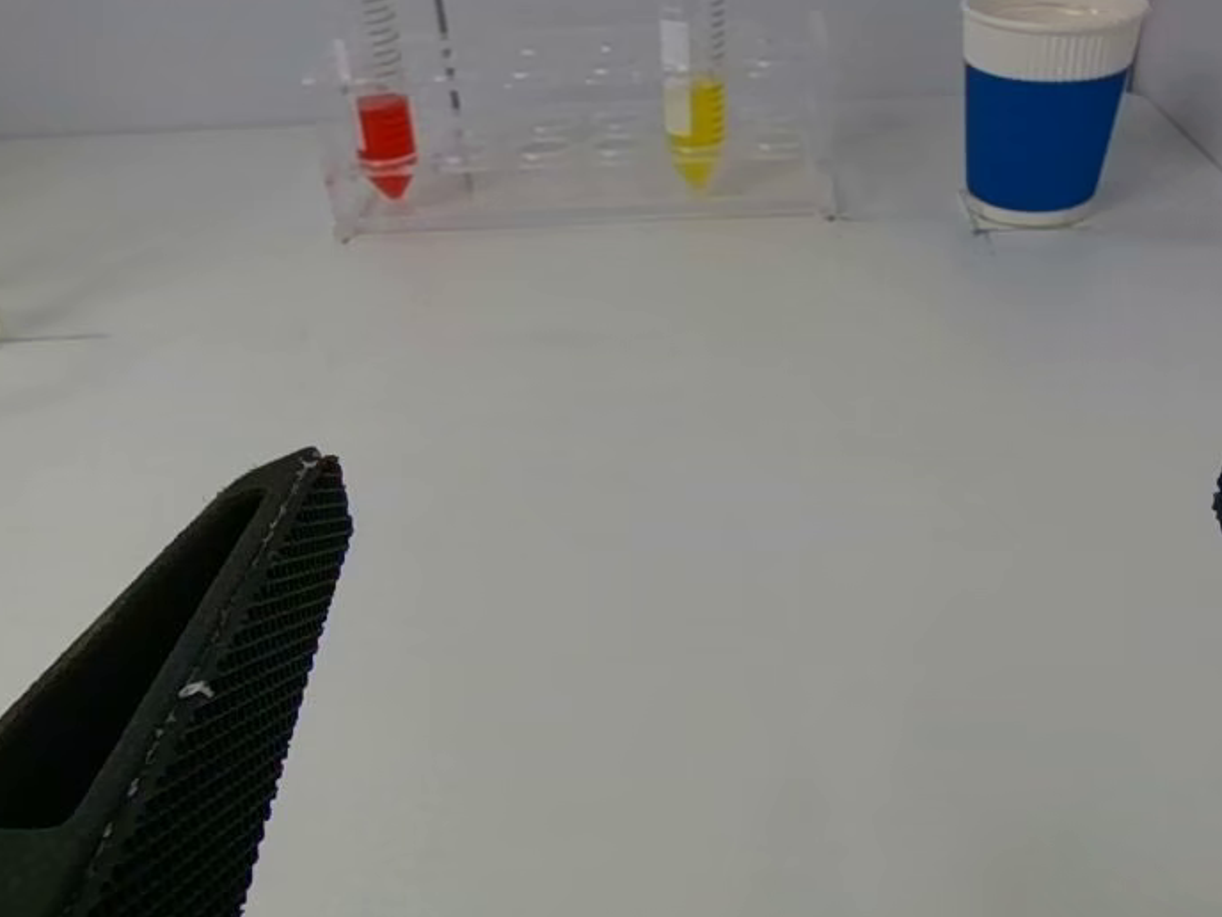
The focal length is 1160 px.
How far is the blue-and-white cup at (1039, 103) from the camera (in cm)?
47.8
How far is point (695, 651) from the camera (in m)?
0.315
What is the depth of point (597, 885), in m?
0.255
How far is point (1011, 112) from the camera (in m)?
0.492
